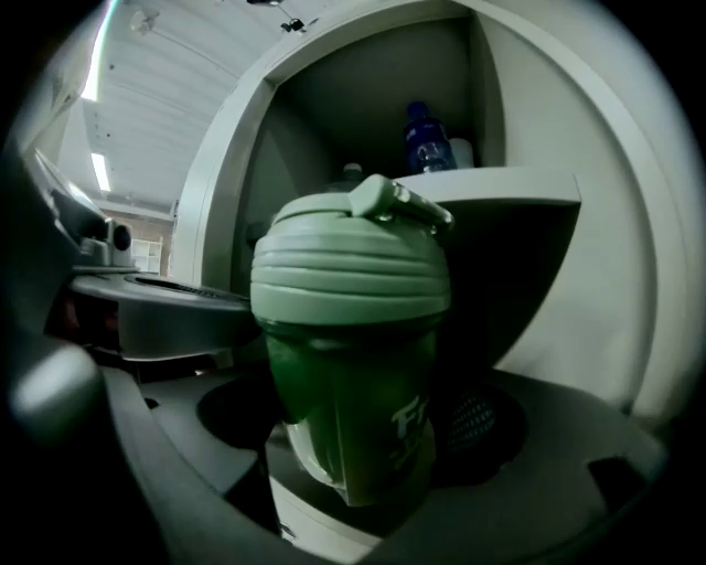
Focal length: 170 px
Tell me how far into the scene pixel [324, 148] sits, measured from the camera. Roughly 27.7 cm.
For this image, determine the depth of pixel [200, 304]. Roughly 6.1 cm from the viewpoint.
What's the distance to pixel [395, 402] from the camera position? That's 7.0 cm.
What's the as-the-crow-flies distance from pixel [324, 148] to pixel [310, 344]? About 36.2 cm, straight-line.
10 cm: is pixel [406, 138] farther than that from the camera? Yep
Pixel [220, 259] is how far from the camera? 12.2 cm.
